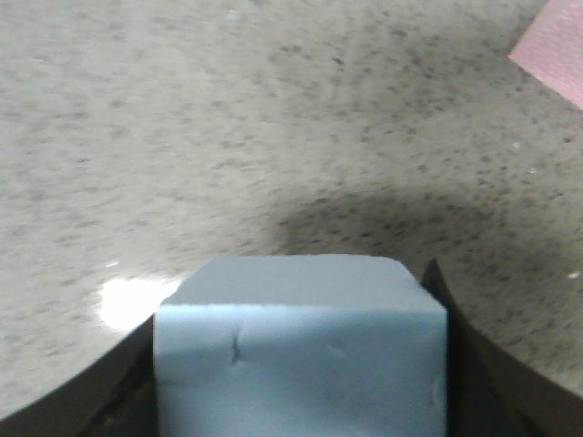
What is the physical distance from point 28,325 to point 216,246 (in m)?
0.087

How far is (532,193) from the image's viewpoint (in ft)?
0.579

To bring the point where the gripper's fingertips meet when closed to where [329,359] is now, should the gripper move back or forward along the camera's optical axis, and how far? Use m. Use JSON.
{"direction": "back", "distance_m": 0.022}

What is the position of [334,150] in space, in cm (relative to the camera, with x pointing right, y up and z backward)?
(1.9, 2.3, -18.3)

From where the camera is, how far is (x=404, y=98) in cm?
18.0

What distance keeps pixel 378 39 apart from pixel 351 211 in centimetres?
7.0

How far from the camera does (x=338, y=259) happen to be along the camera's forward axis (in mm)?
145

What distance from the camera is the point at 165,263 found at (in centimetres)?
18.9

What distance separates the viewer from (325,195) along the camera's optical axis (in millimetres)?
183

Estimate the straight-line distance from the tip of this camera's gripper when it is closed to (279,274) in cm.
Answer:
1.6

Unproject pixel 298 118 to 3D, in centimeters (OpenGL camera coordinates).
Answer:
(0.4, 3.7, -18.4)

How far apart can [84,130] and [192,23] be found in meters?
0.064

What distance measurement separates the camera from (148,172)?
189mm

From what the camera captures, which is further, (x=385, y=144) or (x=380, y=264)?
(x=385, y=144)

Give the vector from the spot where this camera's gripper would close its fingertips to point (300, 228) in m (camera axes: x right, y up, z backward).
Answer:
(0.002, 0.024, -0.068)

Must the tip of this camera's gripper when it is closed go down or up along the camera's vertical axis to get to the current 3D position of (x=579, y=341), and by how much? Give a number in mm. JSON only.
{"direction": "down", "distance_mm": 20}

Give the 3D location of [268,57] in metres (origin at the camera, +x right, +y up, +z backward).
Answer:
(-0.008, 0.061, -0.184)

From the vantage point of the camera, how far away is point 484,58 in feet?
0.581

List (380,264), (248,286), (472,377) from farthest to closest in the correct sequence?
(380,264) → (248,286) → (472,377)

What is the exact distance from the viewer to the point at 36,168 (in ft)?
0.632

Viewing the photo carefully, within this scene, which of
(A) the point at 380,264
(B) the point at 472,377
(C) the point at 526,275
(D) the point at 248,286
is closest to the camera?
(B) the point at 472,377

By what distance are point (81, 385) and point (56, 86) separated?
6.09 inches

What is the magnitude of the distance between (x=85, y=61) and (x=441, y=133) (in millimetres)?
150

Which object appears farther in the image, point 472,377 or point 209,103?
point 209,103

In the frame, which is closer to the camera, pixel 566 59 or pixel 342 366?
pixel 342 366

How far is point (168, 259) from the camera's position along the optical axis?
189 millimetres

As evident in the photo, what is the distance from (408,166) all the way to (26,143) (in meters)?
0.160
